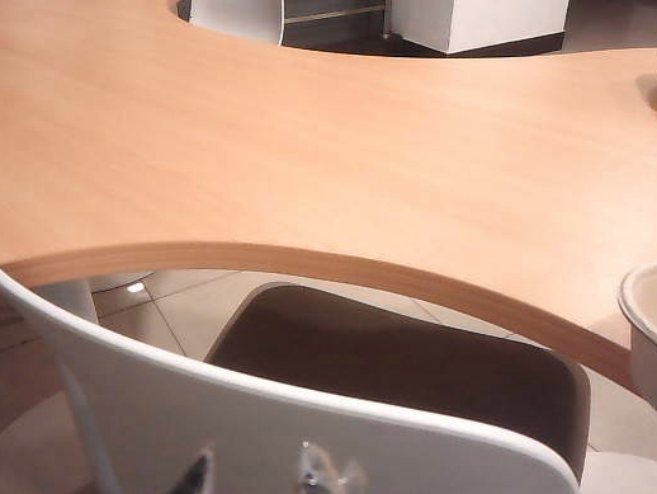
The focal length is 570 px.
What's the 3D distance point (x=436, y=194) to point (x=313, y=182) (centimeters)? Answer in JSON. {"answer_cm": 10}
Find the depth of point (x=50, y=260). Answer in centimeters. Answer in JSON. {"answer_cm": 39}
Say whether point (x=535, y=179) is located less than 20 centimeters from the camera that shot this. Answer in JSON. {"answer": false}
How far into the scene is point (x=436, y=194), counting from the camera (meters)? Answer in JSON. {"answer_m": 0.46}
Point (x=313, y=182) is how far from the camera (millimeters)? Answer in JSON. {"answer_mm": 480}
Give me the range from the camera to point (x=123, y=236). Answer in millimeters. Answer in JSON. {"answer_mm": 409}
